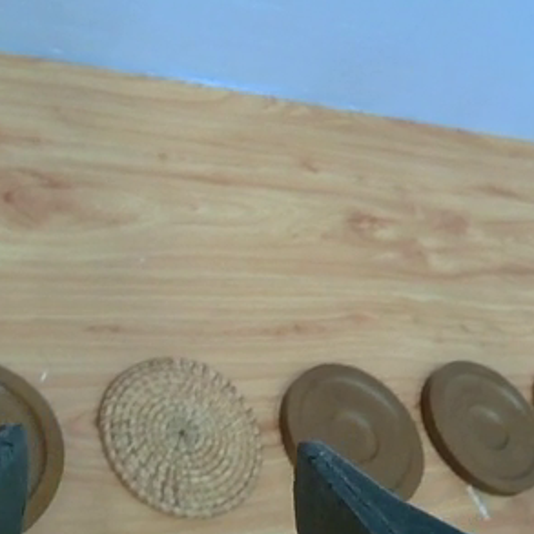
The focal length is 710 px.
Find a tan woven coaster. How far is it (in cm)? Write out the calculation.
Pixel: (181, 438)
Opposite edges: (160, 357), (200, 516)
Span in pixels = √((200 - 160)² + (516 - 357)²) = 164 px
True span ≈ 10.5 cm
Depth = focal length · true span / span in pixels = 710 · 10.5 / 164 = 45.5 cm
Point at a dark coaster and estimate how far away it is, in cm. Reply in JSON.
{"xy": [339, 407], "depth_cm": 49.2}
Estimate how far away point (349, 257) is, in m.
0.594
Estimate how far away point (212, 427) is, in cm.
44.7
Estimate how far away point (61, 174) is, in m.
0.518
